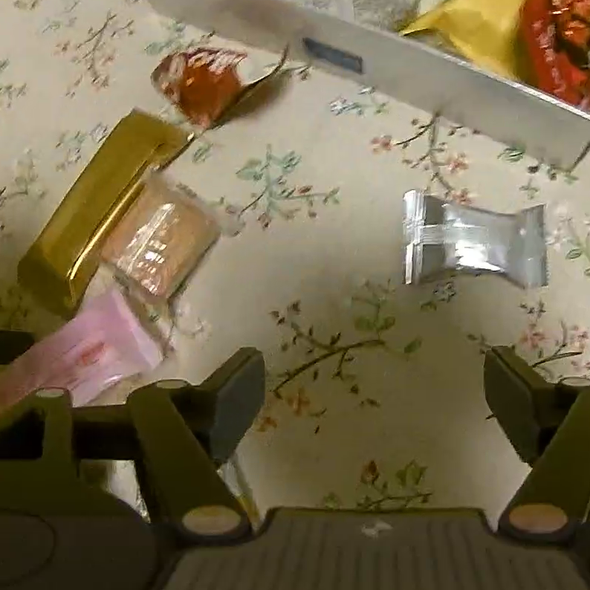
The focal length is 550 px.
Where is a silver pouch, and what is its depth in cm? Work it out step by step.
Location: (475, 238)
Opposite edges: (404, 237), (546, 241)
Size in pixels = sqrt((546 - 404)**2 + (241 - 237)**2) = 142 px
Actual size ~ 6.0 cm
Distance from the camera = focal length * actual size / size in pixels = 550 * 6.0 / 142 = 23.2 cm
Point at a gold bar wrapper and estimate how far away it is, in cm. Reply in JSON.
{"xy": [96, 209], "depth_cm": 23.4}
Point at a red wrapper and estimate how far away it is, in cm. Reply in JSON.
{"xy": [203, 82], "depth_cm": 23.9}
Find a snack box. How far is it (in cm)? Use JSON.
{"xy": [378, 60], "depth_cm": 24.2}
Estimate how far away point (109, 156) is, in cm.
24.6
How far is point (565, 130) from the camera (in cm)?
22.5
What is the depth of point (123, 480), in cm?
19.0
